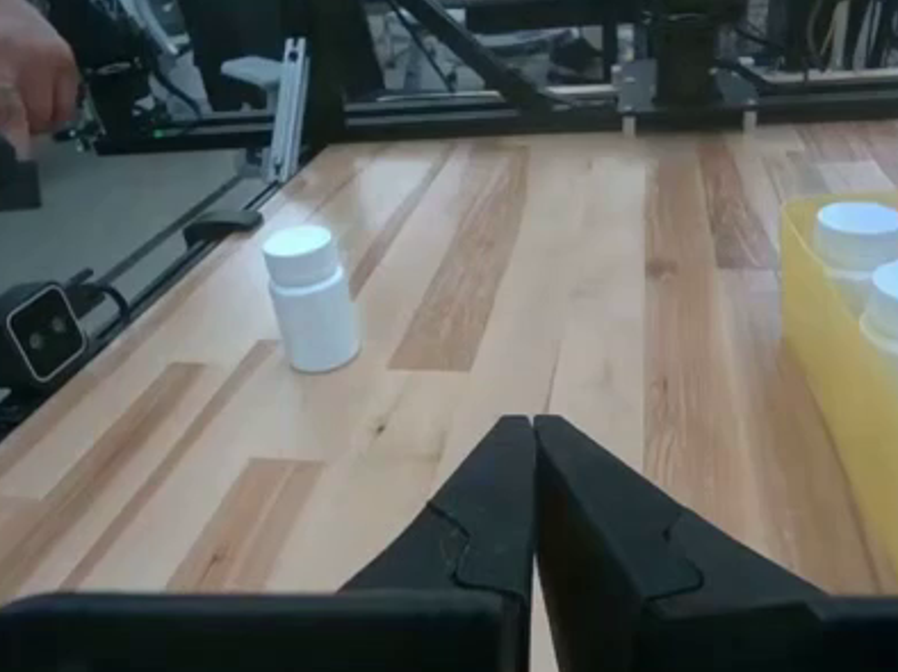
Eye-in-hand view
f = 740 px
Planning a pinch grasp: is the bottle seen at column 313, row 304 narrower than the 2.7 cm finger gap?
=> No.
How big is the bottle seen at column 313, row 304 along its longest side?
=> 8 cm.
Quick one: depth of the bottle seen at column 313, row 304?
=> 38 cm.
